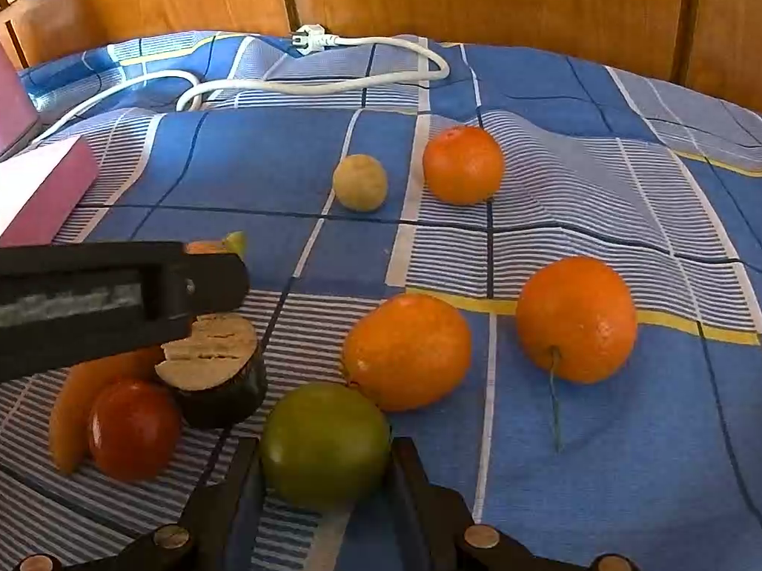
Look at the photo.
Prompt: Scanning the photo bottom row first and moving up, which gets encountered earlier, the yellow fruit seen at (84, 381) or the small pale fruit seen at (361, 180)?
Response: the yellow fruit

Prompt: If a lamp at the camera lit two equally pale objects, which would get more light, the small pale fruit seen at (361, 180) or the tomato seen at (134, 424)?
Response: the tomato

Prompt: Which side of the small pale fruit seen at (361, 180) is the midpoint between the yellow fruit seen at (84, 381) and the small pale fruit seen at (361, 180), right or left?
Response: left

Prompt: Viewing this photo the right way up, on which side of the yellow fruit seen at (84, 381) does the small pale fruit seen at (361, 180) appear: right or left?
Response: right

